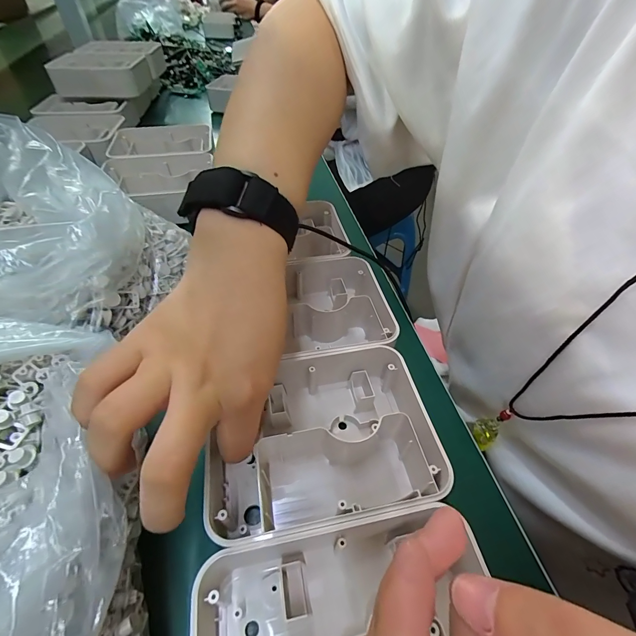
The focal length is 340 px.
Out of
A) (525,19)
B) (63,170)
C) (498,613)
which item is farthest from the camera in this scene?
(63,170)

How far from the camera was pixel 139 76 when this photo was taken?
540 mm

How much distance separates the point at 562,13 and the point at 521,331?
0.152 metres

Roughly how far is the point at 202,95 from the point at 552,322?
768 millimetres

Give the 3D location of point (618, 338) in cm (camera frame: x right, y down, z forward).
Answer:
(13.2, 0.9, 14.8)

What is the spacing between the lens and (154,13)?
0.888 metres

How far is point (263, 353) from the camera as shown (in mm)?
167

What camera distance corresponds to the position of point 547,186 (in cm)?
16.7

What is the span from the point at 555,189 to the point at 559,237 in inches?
0.91

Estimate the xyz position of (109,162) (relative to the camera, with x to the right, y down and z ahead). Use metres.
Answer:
(-0.247, -0.184, 0.401)

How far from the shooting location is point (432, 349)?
1.258 feet

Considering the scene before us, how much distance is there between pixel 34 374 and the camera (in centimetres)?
17.0

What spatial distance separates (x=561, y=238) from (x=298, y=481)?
0.654 ft

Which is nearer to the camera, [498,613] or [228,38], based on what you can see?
[498,613]

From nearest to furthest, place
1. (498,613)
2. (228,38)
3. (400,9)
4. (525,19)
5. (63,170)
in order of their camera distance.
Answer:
(498,613)
(525,19)
(400,9)
(63,170)
(228,38)

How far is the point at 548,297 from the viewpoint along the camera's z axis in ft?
0.560

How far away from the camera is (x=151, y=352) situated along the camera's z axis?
0.152 metres

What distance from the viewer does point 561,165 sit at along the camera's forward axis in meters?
0.160

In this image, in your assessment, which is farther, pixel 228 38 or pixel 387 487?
pixel 228 38

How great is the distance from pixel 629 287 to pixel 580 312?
2.0 cm

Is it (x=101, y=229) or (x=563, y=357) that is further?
(x=101, y=229)

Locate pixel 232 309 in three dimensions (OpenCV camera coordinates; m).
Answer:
(-0.043, -0.004, 0.168)

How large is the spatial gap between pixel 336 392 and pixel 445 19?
23.5 centimetres
